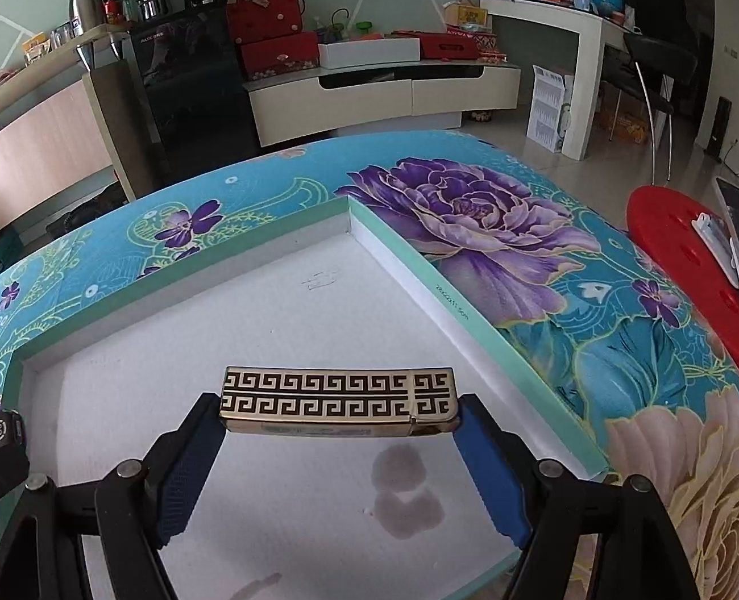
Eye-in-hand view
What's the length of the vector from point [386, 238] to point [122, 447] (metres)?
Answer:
0.202
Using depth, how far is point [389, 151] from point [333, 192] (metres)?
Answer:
0.095
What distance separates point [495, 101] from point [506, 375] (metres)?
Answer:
1.724
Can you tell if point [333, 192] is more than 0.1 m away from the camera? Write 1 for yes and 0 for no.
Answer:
1
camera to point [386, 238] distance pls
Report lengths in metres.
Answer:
0.217
